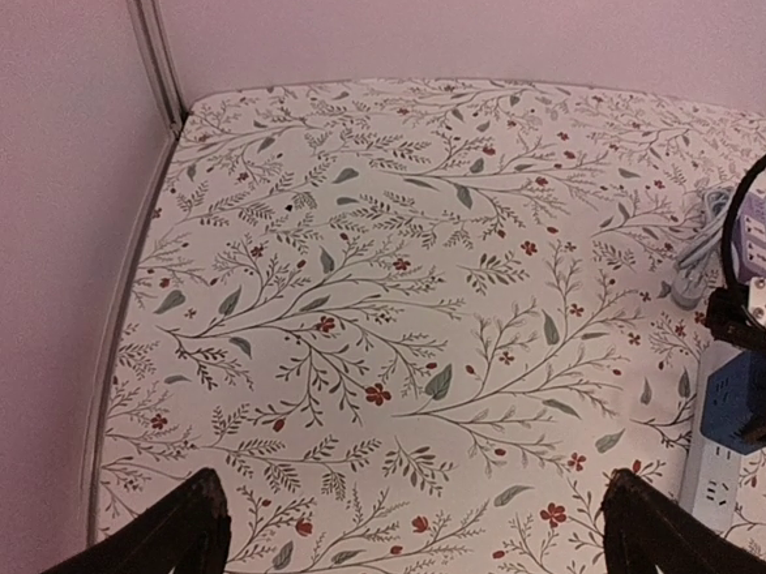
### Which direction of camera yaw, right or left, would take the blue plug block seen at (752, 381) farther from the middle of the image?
left

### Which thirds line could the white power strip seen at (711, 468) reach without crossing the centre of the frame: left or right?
right

